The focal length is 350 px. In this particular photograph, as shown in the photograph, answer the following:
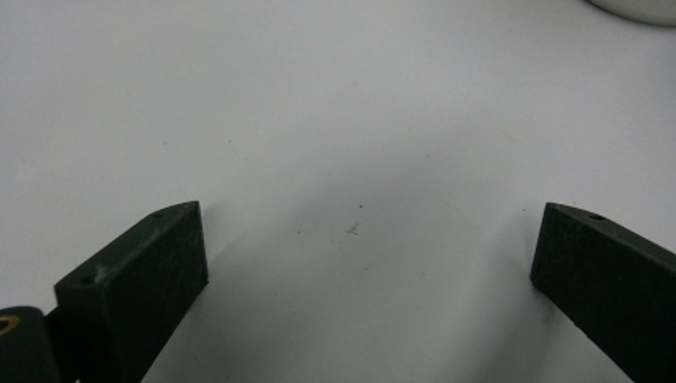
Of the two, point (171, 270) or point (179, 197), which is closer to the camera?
point (171, 270)

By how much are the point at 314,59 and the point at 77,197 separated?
0.314 ft

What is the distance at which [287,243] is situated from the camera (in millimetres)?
104

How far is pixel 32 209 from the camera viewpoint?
0.109 m

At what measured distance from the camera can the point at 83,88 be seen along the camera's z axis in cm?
13.1

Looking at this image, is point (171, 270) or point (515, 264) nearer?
point (171, 270)

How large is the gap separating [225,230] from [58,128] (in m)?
0.076

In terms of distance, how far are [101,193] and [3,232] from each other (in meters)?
0.029

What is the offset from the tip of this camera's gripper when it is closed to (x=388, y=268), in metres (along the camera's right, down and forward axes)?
(0.005, 0.015, -0.013)

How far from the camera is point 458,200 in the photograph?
4.33 inches

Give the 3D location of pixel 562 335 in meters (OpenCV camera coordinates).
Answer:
(0.060, 0.039, 0.092)

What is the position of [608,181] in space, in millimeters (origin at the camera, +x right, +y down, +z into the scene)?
(89, -4, 113)

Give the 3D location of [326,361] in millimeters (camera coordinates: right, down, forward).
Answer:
(-3, 44, 90)

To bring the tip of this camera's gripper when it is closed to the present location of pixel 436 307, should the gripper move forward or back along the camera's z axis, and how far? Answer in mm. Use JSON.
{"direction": "back", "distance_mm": 18}

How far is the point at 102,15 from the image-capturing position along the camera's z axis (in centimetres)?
15.0

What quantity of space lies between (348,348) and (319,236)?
0.032m

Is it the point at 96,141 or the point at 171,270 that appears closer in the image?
the point at 171,270

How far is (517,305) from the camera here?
3.76 inches

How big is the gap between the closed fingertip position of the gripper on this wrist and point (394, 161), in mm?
20

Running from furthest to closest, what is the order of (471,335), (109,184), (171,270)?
(109,184) > (471,335) > (171,270)

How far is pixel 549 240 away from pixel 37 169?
155 millimetres

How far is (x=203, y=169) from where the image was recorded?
0.115m

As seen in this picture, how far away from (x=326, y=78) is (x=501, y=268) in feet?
0.295

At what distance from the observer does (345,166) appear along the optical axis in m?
0.115

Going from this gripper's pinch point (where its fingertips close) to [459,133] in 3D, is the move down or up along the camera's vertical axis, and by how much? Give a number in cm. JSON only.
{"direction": "up", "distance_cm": 2.8}

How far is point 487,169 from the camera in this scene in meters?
0.115

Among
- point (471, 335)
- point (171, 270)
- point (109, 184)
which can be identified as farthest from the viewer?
point (109, 184)
